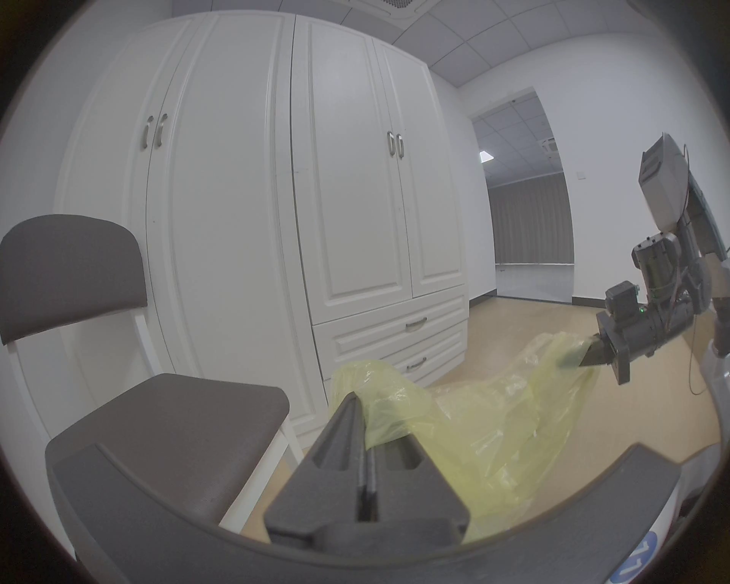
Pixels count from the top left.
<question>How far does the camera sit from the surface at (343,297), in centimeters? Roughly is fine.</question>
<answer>60 cm</answer>
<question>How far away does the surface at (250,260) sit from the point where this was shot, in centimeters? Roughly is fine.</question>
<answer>46 cm</answer>
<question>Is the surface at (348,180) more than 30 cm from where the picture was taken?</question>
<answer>yep</answer>
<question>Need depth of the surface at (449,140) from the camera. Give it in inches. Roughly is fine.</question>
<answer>65 in</answer>
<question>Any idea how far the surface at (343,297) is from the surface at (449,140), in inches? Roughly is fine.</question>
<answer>85 in</answer>
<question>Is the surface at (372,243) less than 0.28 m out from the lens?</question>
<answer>nope</answer>
